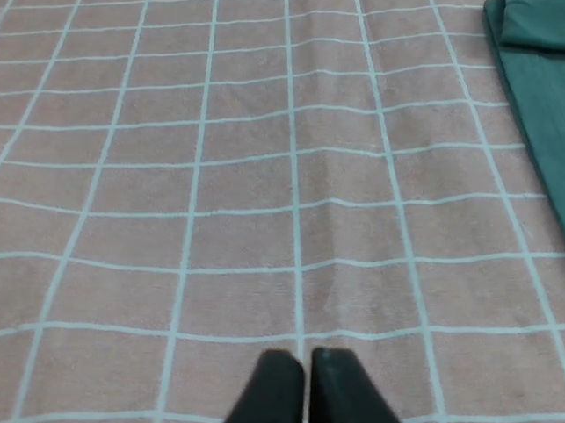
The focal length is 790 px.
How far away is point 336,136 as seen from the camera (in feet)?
1.299

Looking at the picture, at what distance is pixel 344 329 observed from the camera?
0.971 ft

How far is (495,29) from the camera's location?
471 millimetres

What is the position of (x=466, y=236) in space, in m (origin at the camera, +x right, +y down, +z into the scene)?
(0.078, 0.011, 0.334)

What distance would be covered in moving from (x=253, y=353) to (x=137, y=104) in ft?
0.635

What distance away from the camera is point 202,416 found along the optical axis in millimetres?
268

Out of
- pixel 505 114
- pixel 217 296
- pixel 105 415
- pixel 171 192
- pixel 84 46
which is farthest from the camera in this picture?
pixel 84 46

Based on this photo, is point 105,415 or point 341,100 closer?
point 105,415

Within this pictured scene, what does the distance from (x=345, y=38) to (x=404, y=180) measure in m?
0.146

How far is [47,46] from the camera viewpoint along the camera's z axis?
1.618 feet

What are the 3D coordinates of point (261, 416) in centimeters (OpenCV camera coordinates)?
(-0.2, 2.4, 9.3)

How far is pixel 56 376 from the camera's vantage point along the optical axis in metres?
0.285

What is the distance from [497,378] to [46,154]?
24.4 cm

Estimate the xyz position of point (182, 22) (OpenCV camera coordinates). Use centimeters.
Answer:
(-6.4, -12.2, 51.1)

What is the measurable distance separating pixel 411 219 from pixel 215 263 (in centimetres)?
8.7

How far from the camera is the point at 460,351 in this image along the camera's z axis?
28.6cm

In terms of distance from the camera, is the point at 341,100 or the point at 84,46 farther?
the point at 84,46

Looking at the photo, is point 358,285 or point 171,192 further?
point 171,192

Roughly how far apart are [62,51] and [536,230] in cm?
30.4

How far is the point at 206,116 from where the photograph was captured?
41.9cm

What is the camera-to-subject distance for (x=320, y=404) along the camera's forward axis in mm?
101

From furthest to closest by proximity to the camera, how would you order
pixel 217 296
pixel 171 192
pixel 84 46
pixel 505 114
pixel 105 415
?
pixel 84 46 → pixel 505 114 → pixel 171 192 → pixel 217 296 → pixel 105 415
